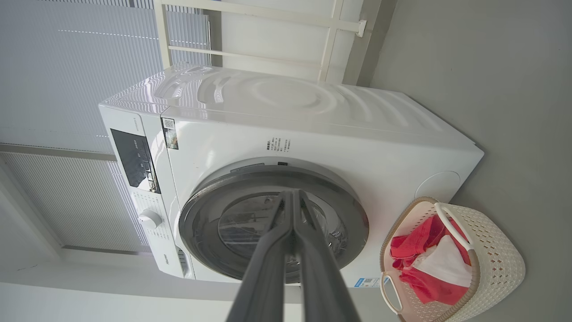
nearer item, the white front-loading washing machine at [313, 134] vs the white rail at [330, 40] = white front-loading washing machine
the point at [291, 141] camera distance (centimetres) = 43.9
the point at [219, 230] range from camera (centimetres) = 54.8
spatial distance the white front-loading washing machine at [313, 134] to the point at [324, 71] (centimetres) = 94.6
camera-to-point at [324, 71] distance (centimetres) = 121.4
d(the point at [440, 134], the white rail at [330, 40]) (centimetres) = 85.7
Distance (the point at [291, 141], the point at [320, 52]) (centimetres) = 99.6
